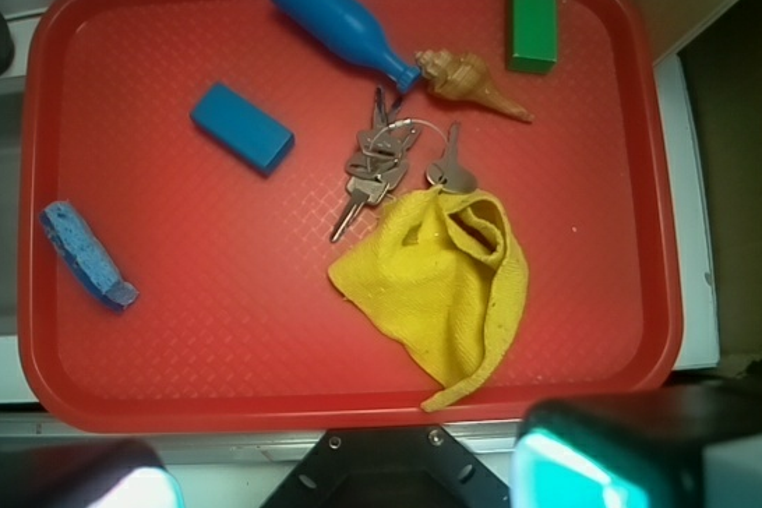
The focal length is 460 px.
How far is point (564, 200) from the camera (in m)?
0.296
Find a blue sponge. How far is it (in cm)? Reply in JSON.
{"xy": [69, 232], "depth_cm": 26.6}
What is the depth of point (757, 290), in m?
0.266
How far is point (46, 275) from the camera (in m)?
0.283
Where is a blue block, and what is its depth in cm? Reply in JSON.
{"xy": [223, 113], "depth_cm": 28.2}
